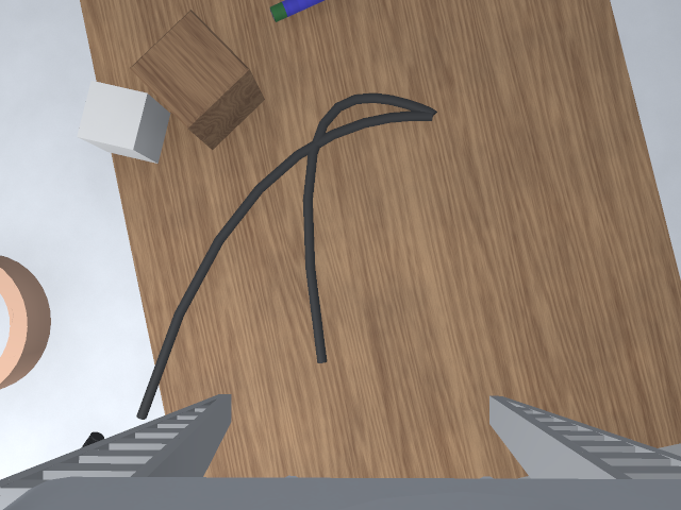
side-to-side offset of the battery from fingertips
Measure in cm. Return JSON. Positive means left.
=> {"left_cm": 4.0}
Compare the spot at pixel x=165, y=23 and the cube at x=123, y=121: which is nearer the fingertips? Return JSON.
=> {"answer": "cube at x=123, y=121"}
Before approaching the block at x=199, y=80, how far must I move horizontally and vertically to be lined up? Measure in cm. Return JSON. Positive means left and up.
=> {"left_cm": 9.2, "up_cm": 16.2}
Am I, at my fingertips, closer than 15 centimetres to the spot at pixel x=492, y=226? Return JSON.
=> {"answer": false}
